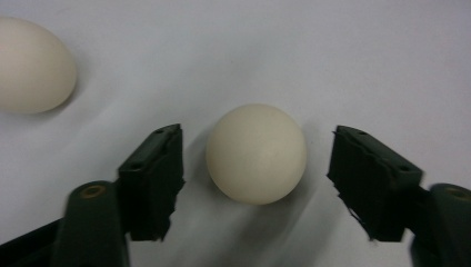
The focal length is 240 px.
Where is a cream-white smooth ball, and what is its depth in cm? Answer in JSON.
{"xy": [256, 147], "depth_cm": 8.2}
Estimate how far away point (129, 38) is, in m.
0.14
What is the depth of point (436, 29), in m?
0.15
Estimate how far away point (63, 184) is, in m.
0.11
